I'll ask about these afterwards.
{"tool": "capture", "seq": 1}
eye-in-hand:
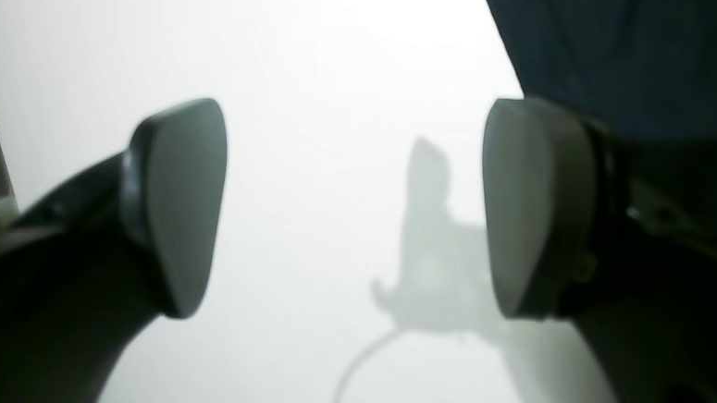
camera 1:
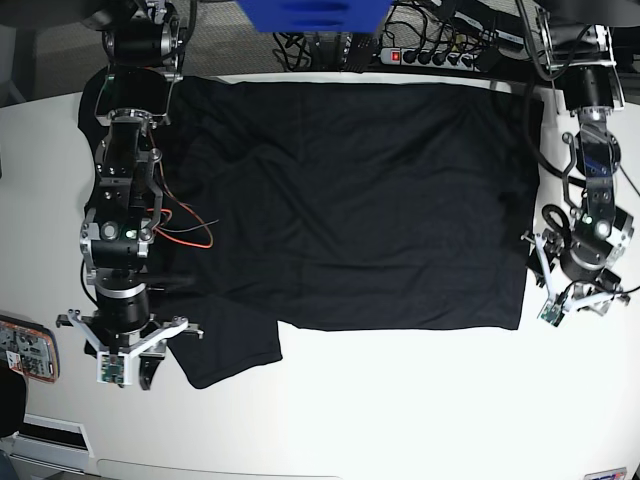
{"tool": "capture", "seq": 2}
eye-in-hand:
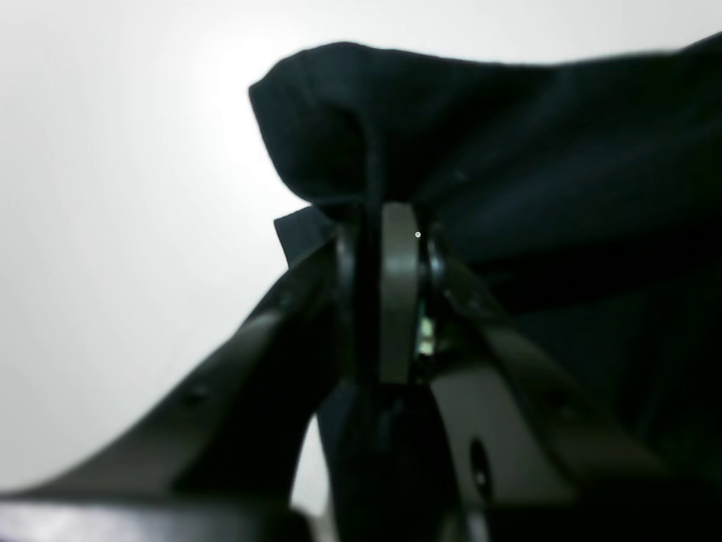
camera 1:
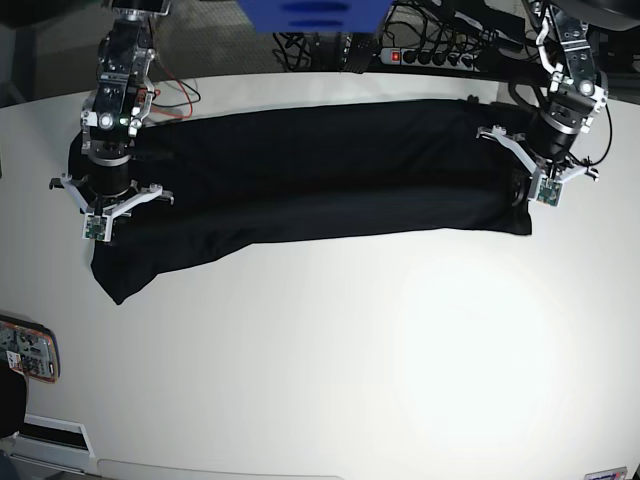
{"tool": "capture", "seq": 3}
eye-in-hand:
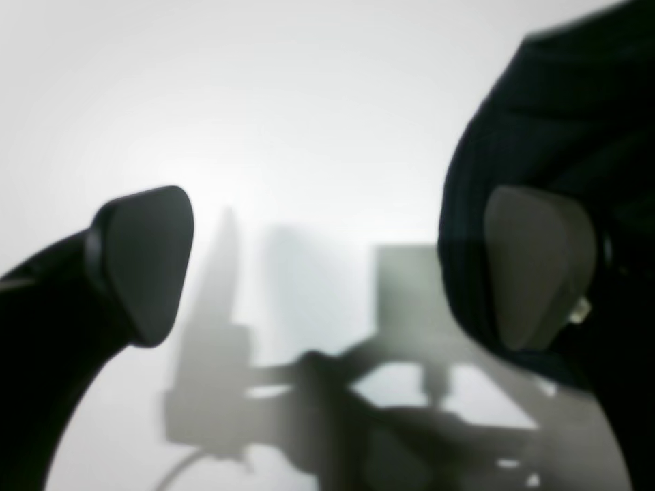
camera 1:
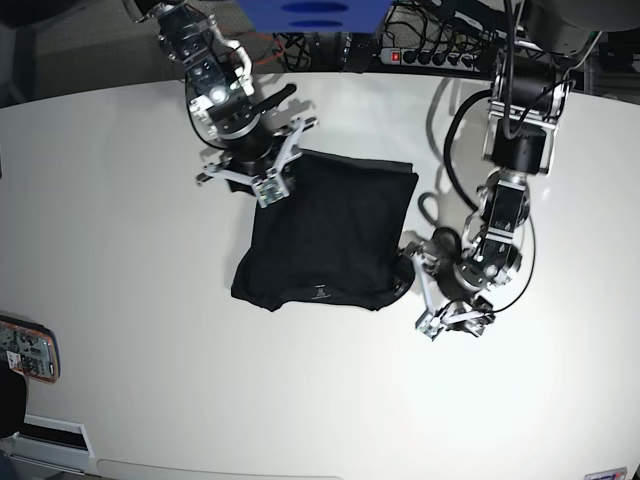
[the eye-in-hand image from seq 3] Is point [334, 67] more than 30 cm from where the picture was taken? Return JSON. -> {"answer": false}
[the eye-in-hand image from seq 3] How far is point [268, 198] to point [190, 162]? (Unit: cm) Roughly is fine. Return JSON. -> {"answer_cm": 4}
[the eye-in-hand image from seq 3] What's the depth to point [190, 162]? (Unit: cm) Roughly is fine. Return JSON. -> {"answer_cm": 16}
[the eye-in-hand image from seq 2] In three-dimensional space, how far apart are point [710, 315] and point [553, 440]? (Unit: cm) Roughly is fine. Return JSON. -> {"answer_cm": 16}
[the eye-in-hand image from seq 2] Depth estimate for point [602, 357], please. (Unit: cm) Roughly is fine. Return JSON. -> {"answer_cm": 16}
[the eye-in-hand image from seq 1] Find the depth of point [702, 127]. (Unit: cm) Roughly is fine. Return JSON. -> {"answer_cm": 17}
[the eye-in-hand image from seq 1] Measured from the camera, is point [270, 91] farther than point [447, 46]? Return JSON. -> {"answer": true}
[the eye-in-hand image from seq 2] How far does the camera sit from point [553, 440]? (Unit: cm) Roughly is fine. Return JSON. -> {"answer_cm": 5}
